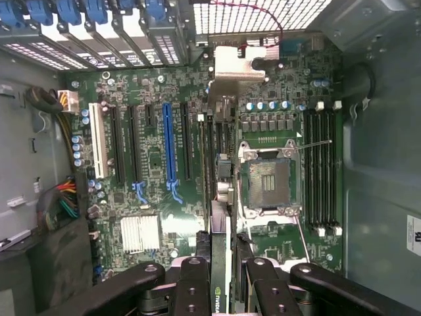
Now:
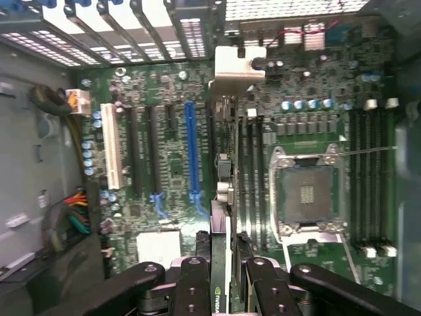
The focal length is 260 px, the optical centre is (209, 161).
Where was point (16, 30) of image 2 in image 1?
[16, 42]
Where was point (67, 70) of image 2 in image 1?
[58, 73]
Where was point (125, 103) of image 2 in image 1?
[110, 102]
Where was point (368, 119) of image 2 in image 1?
[319, 118]
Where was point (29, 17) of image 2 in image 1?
[29, 32]
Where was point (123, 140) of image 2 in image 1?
[108, 135]
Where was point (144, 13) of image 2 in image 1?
[124, 31]
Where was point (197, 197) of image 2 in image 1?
[173, 185]
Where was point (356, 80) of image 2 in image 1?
[310, 85]
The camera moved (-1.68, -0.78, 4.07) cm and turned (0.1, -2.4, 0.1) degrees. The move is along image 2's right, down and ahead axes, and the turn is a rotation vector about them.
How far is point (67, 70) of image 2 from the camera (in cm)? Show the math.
Match in image 1: (58, 73)
Lens distortion: small
Without the rotation = (58, 73) rotated by (-0.1, 2.4, -0.1) degrees = (72, 76)
Disparity in y = 76 - 70 = 6 px, too small to triangulate
Estimated depth ~ 25.7 cm
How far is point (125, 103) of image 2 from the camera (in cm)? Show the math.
Match in image 1: (110, 102)
Lens distortion: small
Without the rotation = (110, 102) rotated by (-0.1, 2.4, -0.1) degrees = (122, 104)
Disparity in x = 122 - 125 = -3 px, too small to triangulate
Estimated depth ~ 26.6 cm
